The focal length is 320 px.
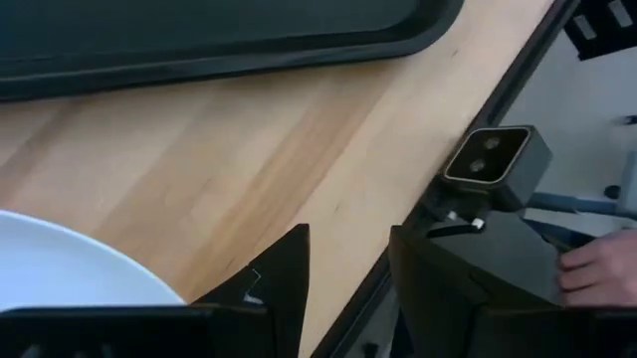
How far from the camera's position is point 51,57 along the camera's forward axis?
0.508 feet

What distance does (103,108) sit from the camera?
164mm

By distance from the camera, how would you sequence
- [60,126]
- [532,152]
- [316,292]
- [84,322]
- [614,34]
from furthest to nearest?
[614,34] → [316,292] → [532,152] → [60,126] → [84,322]

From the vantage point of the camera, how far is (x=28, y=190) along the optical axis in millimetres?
156

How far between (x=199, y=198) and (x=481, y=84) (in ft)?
0.697

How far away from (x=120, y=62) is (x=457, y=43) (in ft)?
0.692

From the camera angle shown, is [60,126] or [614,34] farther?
[614,34]

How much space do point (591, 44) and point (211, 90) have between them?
0.588 metres

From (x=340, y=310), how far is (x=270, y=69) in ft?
0.531

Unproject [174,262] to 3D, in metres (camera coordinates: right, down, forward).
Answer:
(-0.085, 0.046, 0.185)

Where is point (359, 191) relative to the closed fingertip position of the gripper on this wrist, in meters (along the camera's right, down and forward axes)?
(0.016, -0.013, 0.106)

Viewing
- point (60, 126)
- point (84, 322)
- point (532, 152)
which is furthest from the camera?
point (532, 152)

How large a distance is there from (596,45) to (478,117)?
0.423m

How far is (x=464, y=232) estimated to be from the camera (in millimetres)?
207

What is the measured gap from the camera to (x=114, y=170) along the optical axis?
170 millimetres

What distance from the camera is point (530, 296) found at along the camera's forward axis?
6.3 centimetres

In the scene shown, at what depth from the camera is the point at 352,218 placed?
216 millimetres

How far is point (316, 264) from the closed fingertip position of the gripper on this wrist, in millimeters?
109

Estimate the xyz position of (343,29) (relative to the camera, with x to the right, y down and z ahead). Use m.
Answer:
(0.014, -0.097, 0.205)

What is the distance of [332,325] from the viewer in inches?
8.71

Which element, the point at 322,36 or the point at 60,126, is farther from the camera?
the point at 322,36

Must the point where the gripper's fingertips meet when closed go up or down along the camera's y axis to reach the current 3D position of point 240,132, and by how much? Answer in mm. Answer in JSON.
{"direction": "up", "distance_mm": 48}

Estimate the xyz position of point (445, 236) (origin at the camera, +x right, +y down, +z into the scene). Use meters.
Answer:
(0.088, 0.039, 0.228)

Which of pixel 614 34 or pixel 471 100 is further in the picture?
pixel 614 34

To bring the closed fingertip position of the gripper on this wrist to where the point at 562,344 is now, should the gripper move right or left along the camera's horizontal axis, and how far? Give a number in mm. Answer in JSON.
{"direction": "right", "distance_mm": 20}

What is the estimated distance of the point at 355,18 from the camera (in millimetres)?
210

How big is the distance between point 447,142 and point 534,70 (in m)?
0.105
